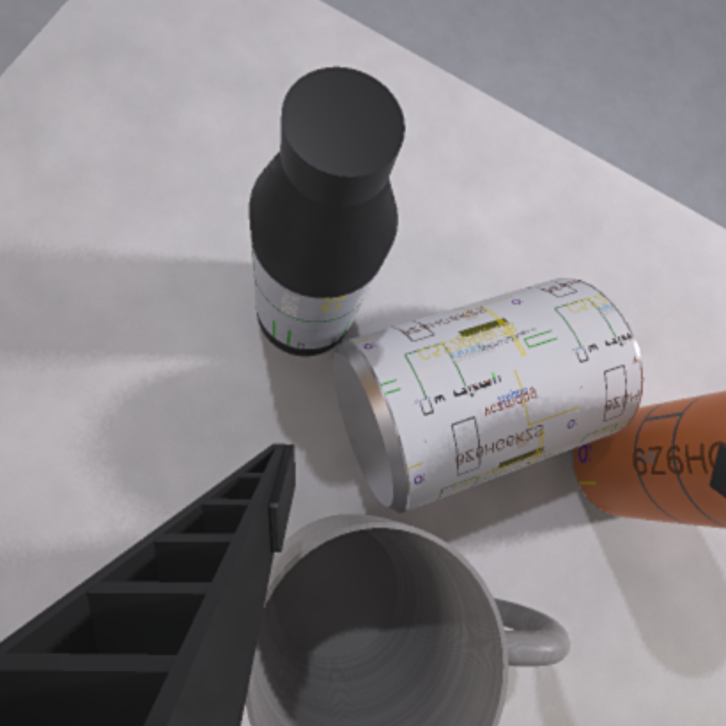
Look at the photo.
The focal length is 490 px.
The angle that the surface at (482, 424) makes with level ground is 21°.
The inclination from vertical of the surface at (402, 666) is 6°.
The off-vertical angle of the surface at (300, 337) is 0°.
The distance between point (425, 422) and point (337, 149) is 9 cm.
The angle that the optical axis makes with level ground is 73°.
